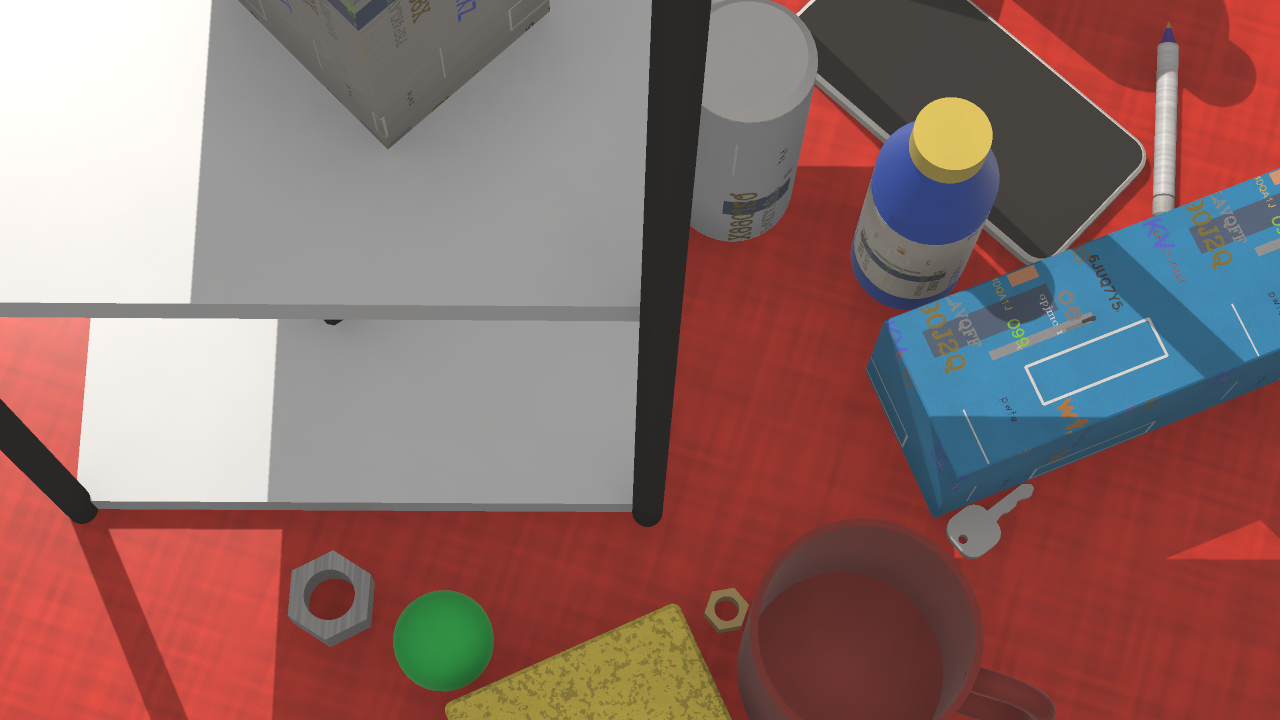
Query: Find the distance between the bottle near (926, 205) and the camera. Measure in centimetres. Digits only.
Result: 83.1
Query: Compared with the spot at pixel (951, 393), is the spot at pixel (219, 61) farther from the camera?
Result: No
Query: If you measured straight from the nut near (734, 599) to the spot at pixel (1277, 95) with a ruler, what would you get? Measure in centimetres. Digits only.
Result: 33.9
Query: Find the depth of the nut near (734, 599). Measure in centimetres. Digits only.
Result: 88.1
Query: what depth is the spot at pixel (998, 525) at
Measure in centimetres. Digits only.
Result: 89.6
